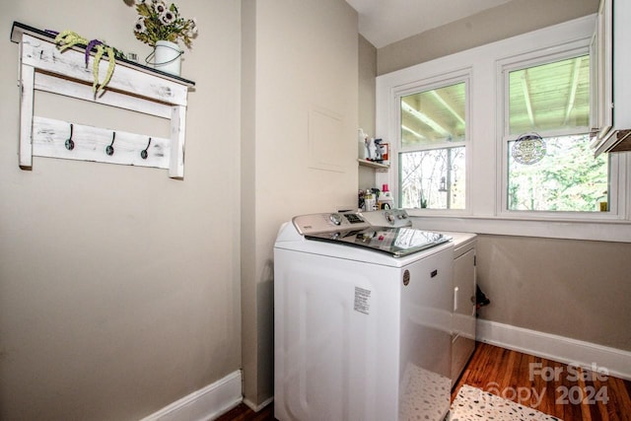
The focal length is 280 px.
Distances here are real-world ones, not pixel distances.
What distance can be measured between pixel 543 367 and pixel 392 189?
5.75ft

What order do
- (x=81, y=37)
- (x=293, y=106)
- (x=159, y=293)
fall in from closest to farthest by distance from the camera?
(x=81, y=37) → (x=159, y=293) → (x=293, y=106)

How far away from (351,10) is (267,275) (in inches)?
85.8

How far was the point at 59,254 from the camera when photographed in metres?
1.08

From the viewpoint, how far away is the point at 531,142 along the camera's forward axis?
219 centimetres

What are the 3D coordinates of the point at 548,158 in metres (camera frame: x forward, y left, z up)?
(2.15, -1.76, 0.40)

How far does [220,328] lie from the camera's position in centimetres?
159

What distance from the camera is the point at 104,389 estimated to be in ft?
3.89

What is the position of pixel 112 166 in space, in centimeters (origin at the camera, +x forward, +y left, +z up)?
(119, 85, 19)

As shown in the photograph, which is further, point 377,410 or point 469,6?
point 469,6

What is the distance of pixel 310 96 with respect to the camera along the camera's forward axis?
192 centimetres

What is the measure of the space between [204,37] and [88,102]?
0.69 metres

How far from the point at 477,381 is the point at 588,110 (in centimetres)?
202

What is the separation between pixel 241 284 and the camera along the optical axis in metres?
1.69

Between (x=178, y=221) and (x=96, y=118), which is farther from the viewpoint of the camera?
(x=178, y=221)

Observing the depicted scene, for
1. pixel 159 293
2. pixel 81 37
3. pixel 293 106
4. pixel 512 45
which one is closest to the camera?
pixel 81 37

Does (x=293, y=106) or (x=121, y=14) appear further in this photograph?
(x=293, y=106)

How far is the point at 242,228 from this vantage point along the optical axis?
1671mm

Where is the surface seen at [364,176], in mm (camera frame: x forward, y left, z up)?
(2723, -467, 321)

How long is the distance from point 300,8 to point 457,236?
1.87 m

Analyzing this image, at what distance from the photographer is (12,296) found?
0.99m

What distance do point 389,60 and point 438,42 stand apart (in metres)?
0.46

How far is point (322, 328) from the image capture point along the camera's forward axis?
129cm
